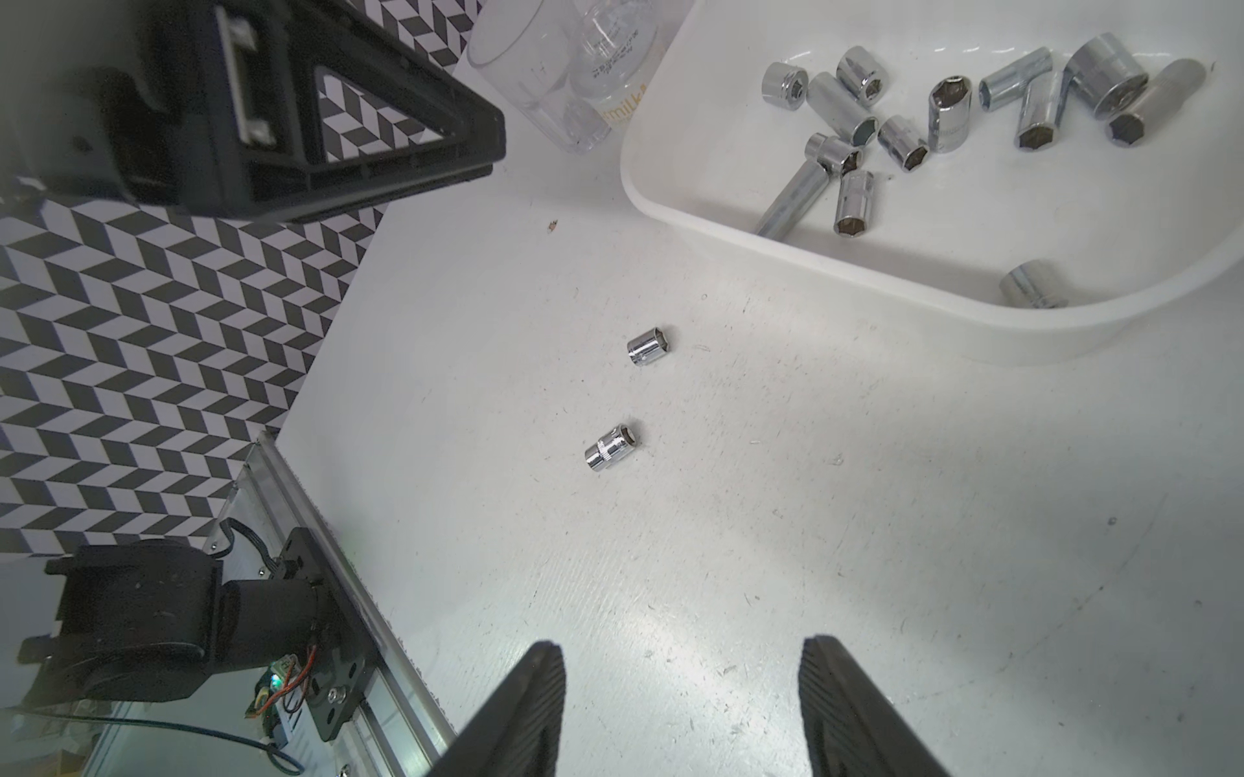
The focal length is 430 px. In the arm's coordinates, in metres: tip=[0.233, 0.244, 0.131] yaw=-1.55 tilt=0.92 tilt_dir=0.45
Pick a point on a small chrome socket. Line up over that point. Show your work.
Small chrome socket: pixel (862, 74)
Where the gripper would land: (785, 611)
Offset right in the picture ~ 0.068 m
Offset up in the picture ~ 0.249 m
Picture right, in the arm's axes = (cos(yaw), sin(yaw)) = (cos(-1.55), sin(-1.55)) = (0.021, -1.000)
Picture up, in the arm's axes = (-sin(yaw), cos(yaw)) = (1.000, 0.021)
Move = offset right * picture right + offset up * picture up = 0.068 * (0.021, -1.000) + 0.249 * (1.000, 0.021) = (0.250, -0.063) m
Goal = tip + move = (0.233, 0.244) + (0.250, -0.063) = (0.483, 0.181) m
Distance to move = sqrt(0.250**2 + (-0.063)**2) = 0.258 m
Lined up to begin with (within 0.02 m)? 0.258 >= 0.02, so no
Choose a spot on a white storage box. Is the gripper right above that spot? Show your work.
White storage box: pixel (1129, 217)
Where the gripper would land: (785, 611)
Offset right in the picture ~ 0.146 m
Offset up in the picture ~ 0.138 m
Picture right, in the arm's axes = (cos(yaw), sin(yaw)) = (cos(-1.55), sin(-1.55)) = (0.021, -1.000)
Picture up, in the arm's axes = (-sin(yaw), cos(yaw)) = (1.000, 0.021)
Move = offset right * picture right + offset up * picture up = 0.146 * (0.021, -1.000) + 0.138 * (1.000, 0.021) = (0.141, -0.143) m
Goal = tip + move = (0.233, 0.244) + (0.141, -0.143) = (0.374, 0.101) m
Distance to move = sqrt(0.141**2 + (-0.143)**2) = 0.201 m
Lined up (within 0.02 m)? 0.201 >= 0.02, so no
